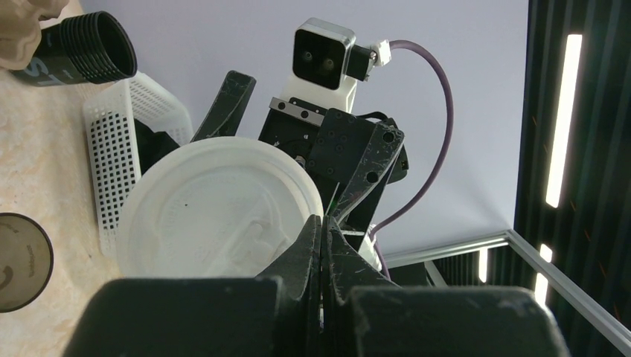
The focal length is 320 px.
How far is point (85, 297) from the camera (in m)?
0.483
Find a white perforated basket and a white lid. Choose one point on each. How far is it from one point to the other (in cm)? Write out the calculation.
White perforated basket: pixel (112, 107), depth ≈ 52.5 cm
White lid: pixel (222, 202), depth ≈ 15.5 cm
Gap across the image ≈ 32.2 cm
Depth gap = 52.5 - 15.5 = 37.0 cm
Total distance = √(gap across the image² + depth gap²) = √(32.2² + 37.0²) = 49.0 cm
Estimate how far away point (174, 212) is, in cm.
15.3
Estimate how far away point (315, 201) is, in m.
0.152
